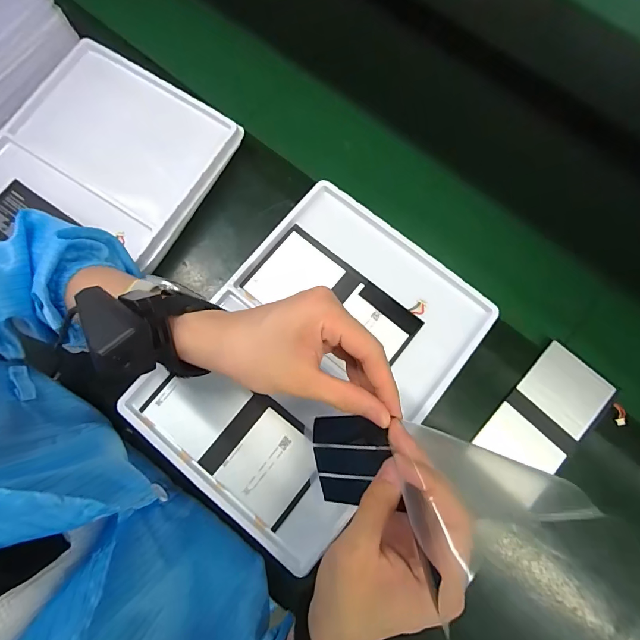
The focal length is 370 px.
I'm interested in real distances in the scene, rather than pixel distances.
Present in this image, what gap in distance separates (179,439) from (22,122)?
1.399ft

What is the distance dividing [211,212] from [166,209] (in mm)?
63

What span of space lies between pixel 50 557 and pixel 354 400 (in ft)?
0.648

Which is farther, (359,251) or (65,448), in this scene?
(359,251)

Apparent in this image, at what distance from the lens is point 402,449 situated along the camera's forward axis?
0.223m

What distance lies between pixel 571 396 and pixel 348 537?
328 millimetres

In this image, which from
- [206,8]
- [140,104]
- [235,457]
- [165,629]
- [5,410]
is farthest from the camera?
[206,8]

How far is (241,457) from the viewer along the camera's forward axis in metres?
0.353

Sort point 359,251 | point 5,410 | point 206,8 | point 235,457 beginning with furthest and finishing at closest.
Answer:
1. point 206,8
2. point 359,251
3. point 235,457
4. point 5,410

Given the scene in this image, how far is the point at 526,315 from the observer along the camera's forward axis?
0.438m

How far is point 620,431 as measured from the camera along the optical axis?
39.9cm

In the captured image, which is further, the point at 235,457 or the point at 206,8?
the point at 206,8

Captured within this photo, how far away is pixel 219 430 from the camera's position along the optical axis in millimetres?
357

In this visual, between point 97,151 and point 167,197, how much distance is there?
0.381 ft

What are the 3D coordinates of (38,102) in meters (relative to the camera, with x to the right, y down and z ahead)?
(-0.349, -0.270, 0.455)

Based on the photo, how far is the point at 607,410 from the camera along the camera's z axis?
1.320 feet

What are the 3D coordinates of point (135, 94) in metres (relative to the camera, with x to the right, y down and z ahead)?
(-0.229, -0.280, 0.456)

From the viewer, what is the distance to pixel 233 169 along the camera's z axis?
481 millimetres

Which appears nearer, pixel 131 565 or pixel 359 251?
pixel 131 565

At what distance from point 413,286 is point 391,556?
0.249 metres

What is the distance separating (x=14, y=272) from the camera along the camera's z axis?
281 mm

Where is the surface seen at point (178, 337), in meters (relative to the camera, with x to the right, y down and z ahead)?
(-0.093, 0.012, 0.243)

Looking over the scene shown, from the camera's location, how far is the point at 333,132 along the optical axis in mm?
490
